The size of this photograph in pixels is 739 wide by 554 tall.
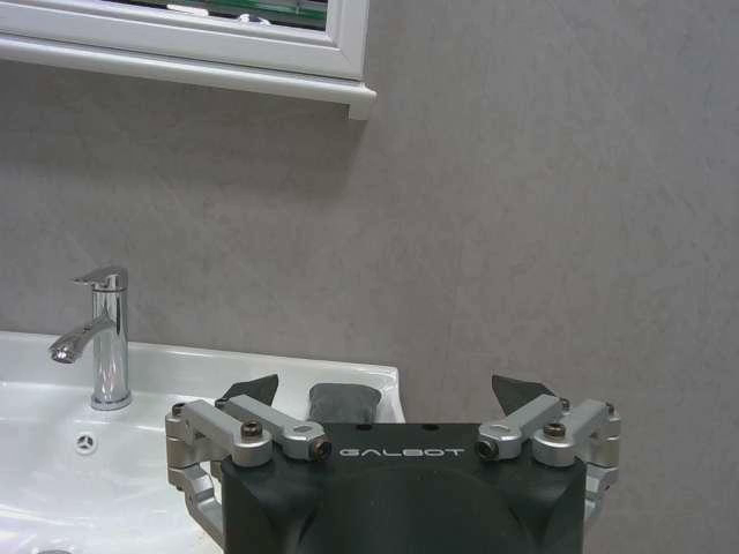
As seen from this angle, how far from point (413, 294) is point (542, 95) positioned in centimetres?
34.2

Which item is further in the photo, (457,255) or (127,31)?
(457,255)

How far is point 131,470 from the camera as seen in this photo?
21.75 inches

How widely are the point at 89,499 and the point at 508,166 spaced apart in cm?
70.6

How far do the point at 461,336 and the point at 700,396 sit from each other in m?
0.412

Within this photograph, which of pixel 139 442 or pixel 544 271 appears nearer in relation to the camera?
pixel 139 442

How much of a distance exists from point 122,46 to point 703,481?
1063mm

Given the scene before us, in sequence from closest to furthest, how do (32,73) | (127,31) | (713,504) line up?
(127,31)
(32,73)
(713,504)

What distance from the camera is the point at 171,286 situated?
2.139ft

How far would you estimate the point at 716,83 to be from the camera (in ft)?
2.139

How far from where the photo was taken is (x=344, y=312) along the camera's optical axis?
26.64 inches

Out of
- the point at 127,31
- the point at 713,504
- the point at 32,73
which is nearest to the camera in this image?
the point at 127,31

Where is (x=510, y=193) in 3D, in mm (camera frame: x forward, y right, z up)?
(660, 216, 130)

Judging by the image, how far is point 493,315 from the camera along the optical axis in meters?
0.690

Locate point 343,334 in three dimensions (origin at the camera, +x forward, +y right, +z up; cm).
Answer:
(68.2, -3.2, -8.1)

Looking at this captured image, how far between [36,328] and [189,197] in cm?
29.9

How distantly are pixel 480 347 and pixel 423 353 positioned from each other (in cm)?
9.1

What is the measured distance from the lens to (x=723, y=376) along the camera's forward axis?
0.718 m

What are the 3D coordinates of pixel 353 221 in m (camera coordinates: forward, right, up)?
(0.653, -0.015, 0.087)

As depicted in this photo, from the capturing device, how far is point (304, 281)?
664 mm

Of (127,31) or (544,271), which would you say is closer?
(127,31)

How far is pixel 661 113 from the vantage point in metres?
0.653

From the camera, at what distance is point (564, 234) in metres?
0.674
